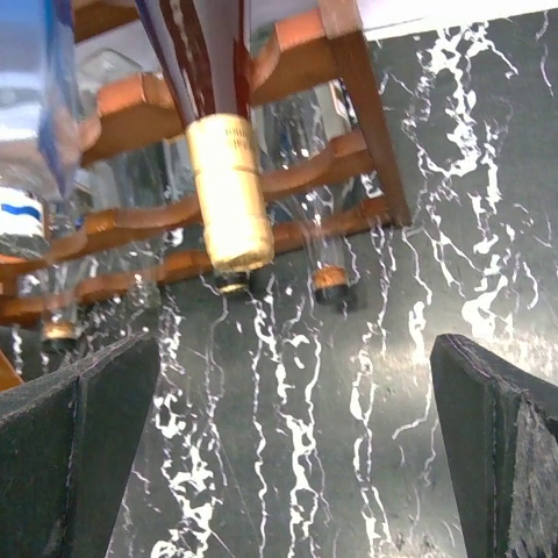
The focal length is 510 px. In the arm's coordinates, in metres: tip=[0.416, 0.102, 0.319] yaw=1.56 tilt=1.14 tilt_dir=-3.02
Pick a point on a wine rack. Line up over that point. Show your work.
Wine rack: pixel (315, 51)
Going straight down, the gripper lands at: (409, 388)
Error right in the image ≈ -0.007 m
Error up in the image ≈ 0.141 m
Image right, in the arm's axes = (cos(yaw), sin(yaw)) = (cos(1.56), sin(1.56)) = (0.011, 1.000)
Image up, in the arm's axes = (-sin(yaw), cos(yaw)) = (-1.000, 0.011)
Move = error right × image right + error up × image up = -0.007 × (0.011, 1.000) + 0.141 × (-1.000, 0.011) = (-0.141, -0.005) m
New position = tip + move = (0.416, 0.102) + (-0.141, -0.005) = (0.275, 0.097) m
Distance to move = √((-0.141)² + (-0.005)²) = 0.141 m
Lined up to begin with (within 0.02 m)? 0.141 ≥ 0.02, so no
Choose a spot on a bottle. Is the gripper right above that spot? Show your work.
Bottle: pixel (195, 28)
Going straight down, the gripper lands at: (409, 388)
Error right in the image ≈ -0.053 m
Error up in the image ≈ 0.141 m
Image right, in the arm's axes = (cos(yaw), sin(yaw)) = (cos(1.56), sin(1.56)) = (0.011, 1.000)
Image up, in the arm's axes = (-sin(yaw), cos(yaw)) = (-1.000, 0.011)
Move = error right × image right + error up × image up = -0.053 × (0.011, 1.000) + 0.141 × (-1.000, 0.011) = (-0.142, -0.051) m
New position = tip + move = (0.416, 0.102) + (-0.142, -0.051) = (0.274, 0.051) m
Distance to move = √((-0.142)² + (-0.051)²) = 0.151 m
Lined up (within 0.02 m)? 0.151 ≥ 0.02, so no
